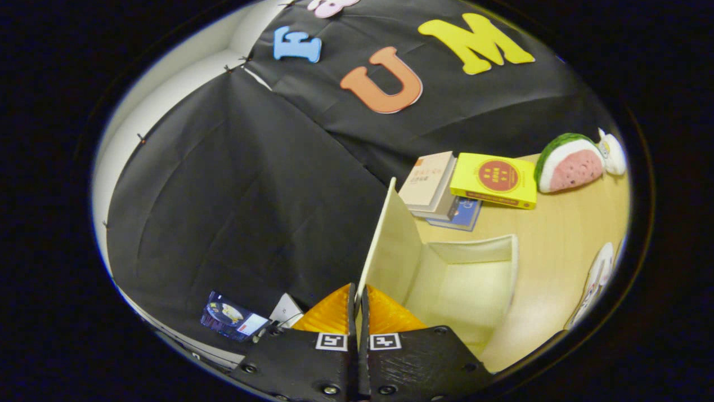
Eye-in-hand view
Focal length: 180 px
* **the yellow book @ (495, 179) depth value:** 410 mm.
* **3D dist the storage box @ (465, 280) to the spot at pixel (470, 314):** 109 mm.
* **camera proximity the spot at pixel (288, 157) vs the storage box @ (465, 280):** The storage box @ (465, 280).
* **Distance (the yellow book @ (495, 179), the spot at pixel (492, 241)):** 259 mm.
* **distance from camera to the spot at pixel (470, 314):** 263 mm.
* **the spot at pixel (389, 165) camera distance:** 950 mm.
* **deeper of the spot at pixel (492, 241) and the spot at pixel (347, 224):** The spot at pixel (347, 224).
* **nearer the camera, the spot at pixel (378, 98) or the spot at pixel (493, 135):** The spot at pixel (493, 135).
